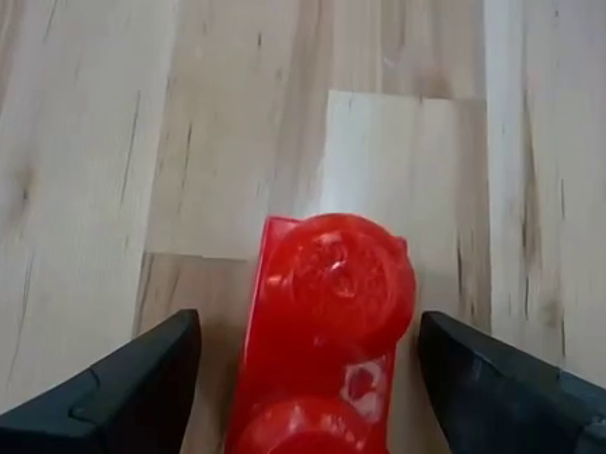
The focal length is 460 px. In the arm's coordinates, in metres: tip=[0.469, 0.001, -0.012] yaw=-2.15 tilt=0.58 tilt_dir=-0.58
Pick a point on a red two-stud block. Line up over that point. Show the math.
Red two-stud block: at (327, 349)
Where the gripper would land: (314, 335)
Error right in the picture ≈ 0.000 m
Error up in the picture ≈ -0.004 m
Picture right, in the arm's axes = (cos(yaw), sin(yaw)) = (cos(-2.15), sin(-2.15)) = (-0.547, -0.837)
Picture up, in the arm's axes = (-sin(yaw), cos(yaw)) = (0.837, -0.547)
Move = error right × picture right + error up × picture up = 0.000 × (-0.547, -0.837) + (-0.004) × (0.837, -0.547) = (-0.003, 0.002) m
Goal = tip + move = (0.469, 0.001) + (-0.003, 0.002) = (0.466, 0.003) m
Length of the move = √((-0.003)² + 0.002²) = 0.004 m
Lined up already (within 0.02 m)? 0.004 < 0.02, so yes
